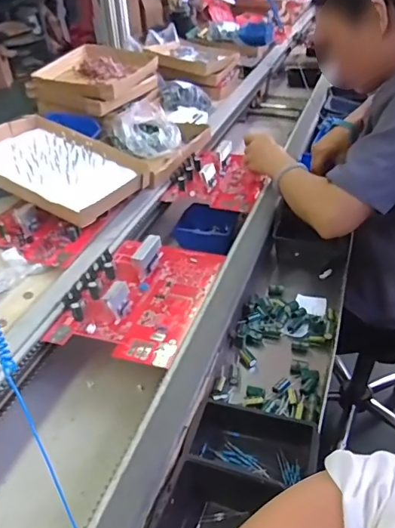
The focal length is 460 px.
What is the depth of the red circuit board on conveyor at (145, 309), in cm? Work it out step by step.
Edges: (43, 341), (224, 257)
True size ≈ 32.1 cm
Size in pixels = √((224 − 43)² + (341 − 257)²) = 200 px
Depth = focal length × true size ÷ size in pixels = 460 × 32.1 ÷ 200 = 73.8 cm
